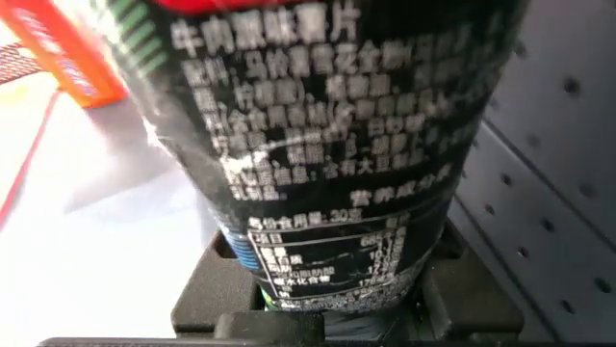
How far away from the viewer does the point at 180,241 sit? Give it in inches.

7.1 in.

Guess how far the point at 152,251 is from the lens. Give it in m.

0.177 m.

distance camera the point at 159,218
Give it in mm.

189 mm.

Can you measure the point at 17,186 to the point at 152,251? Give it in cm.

12.0 cm.

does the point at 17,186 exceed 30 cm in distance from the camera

No.

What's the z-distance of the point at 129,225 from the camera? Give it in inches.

7.4 in.

